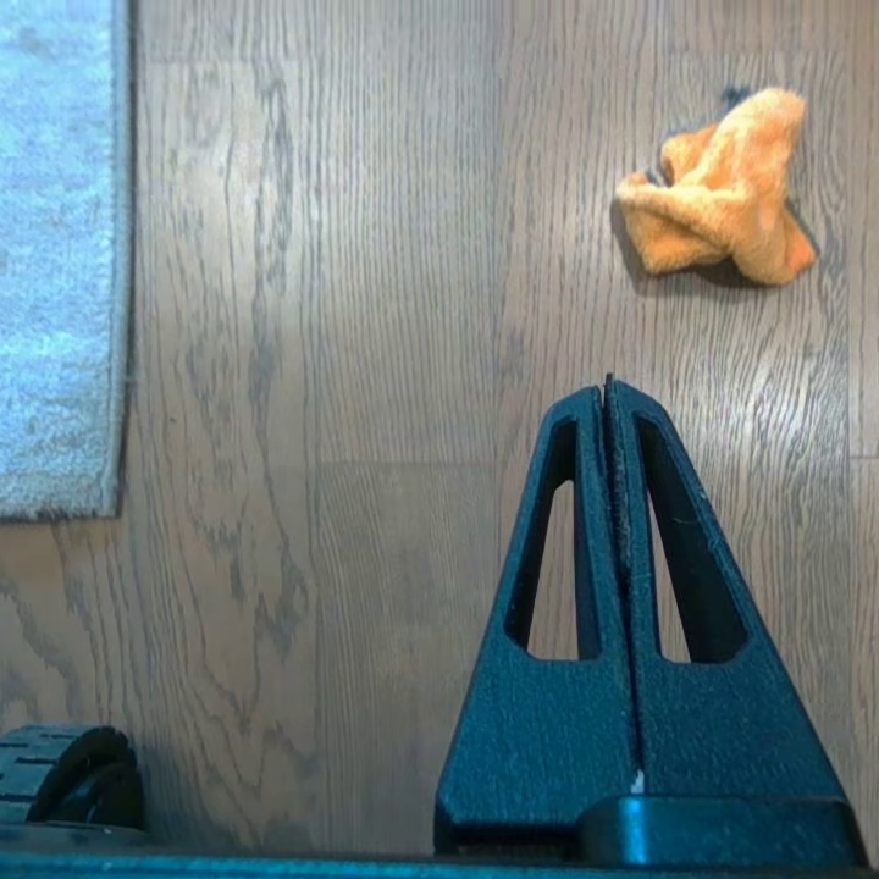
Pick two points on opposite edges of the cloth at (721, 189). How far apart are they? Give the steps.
Physical size ≈ 11.3 cm
Endpoints: (615, 198), (788, 185)
Apparent size = √((788 − 615)² + (198 − 185)²) = 173 px
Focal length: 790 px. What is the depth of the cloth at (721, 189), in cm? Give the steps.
Distance from the camera = focal length × physical size ÷ apparent size = 790 × 11.3 ÷ 173 = 51.6 cm
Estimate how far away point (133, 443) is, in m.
0.57
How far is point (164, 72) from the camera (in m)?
0.57
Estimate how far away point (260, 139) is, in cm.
57.1
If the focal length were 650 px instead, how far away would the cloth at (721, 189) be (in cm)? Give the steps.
Distance from the camera = focal length × physical size ÷ apparent size = 650 × 11.3 ÷ 173 = 42.5 cm
